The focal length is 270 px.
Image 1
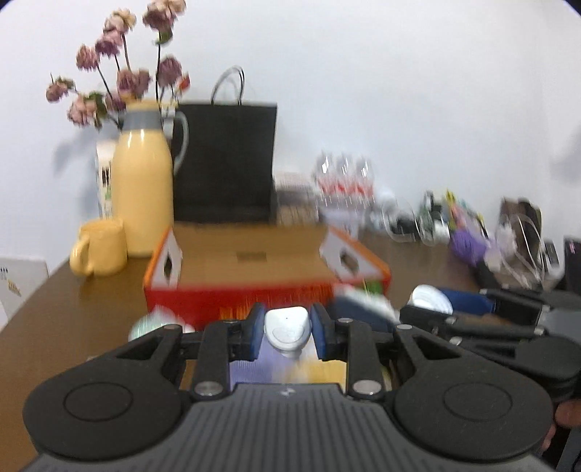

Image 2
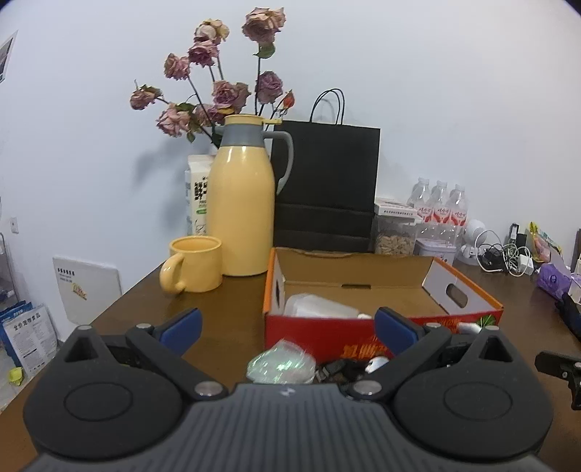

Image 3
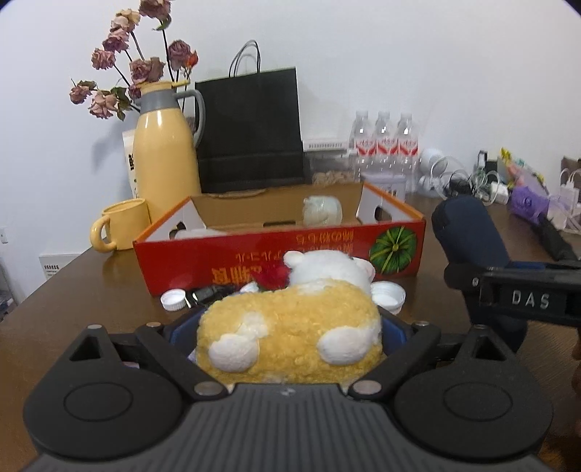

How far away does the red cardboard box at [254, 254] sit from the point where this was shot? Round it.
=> 27 cm
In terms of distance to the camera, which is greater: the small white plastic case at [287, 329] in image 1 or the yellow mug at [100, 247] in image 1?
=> the yellow mug
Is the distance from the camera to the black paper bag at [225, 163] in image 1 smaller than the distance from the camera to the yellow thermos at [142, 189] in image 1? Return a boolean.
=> false
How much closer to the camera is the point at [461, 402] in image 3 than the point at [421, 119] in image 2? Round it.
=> 60 cm
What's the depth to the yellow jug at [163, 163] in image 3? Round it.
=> 47 cm
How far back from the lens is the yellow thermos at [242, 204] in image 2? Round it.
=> 49 cm
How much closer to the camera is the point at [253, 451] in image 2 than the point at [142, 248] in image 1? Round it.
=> 45 cm
